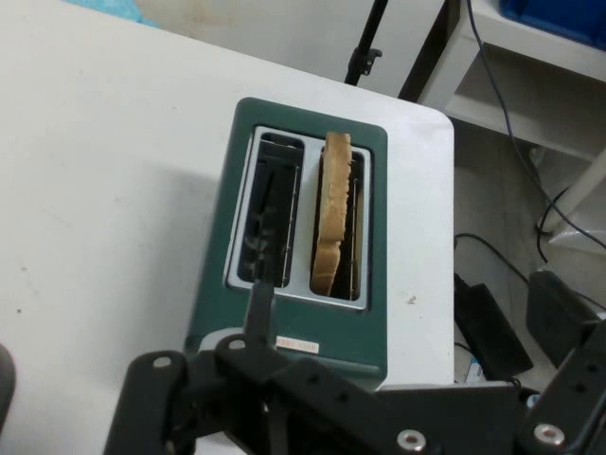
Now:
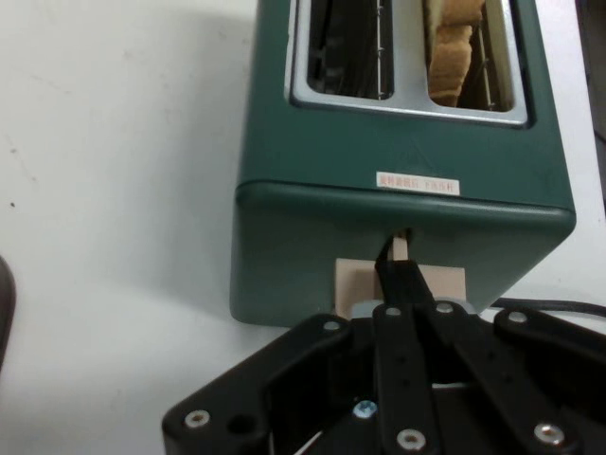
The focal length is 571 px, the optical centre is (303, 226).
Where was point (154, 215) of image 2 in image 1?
[124, 326]
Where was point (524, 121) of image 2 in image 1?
[364, 307]
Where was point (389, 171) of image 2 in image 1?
[278, 335]
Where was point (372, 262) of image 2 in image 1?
hidden
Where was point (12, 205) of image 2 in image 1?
[19, 311]
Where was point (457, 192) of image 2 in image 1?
[317, 351]
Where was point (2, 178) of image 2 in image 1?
[12, 290]
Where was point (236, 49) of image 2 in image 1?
[199, 201]
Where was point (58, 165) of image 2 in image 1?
[55, 282]
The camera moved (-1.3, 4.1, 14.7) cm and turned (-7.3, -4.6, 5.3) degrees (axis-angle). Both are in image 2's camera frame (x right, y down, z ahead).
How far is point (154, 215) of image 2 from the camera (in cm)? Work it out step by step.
In image 1: (124, 326)
Lens distortion: small
With the camera's turn undone = (124, 326) rotated by (7.3, 4.6, -5.3) degrees = (182, 264)
Parallax in y = 264 − 215 = 49 px
Pixels from centre = 264 − 226 = 38 px
Depth = (focal length × move down − pixels from centre × move ahead) / parallax = (571 × 4.1 − 38 × 14.7) / 49 = (2341.1 − 558.6) / 49 = 1782.5 / 49 = 36.4 cm
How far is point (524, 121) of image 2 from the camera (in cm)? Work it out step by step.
In image 1: (364, 307)
Lens distortion: small
With the camera's turn undone = (364, 307) rotated by (7.3, 4.6, -5.3) degrees = (414, 226)
Parallax in x = 414 − 524 = -110 px
Pixels from centre = 414 − 303 = 111 px
Depth = (focal length × move right − pixels from centre × move ahead) / parallax = (571 × (-1.3) − 111 × 14.7) / (-110) = (-742.3 − 1631.7) / (-110) = -2374 / (-110) = 21.6 cm
